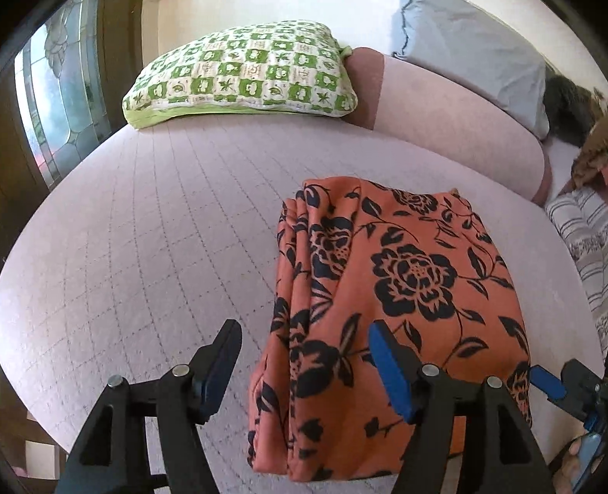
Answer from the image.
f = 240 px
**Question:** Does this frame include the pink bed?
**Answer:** Yes.

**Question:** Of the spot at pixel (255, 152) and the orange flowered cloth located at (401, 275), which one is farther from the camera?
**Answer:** The spot at pixel (255, 152).

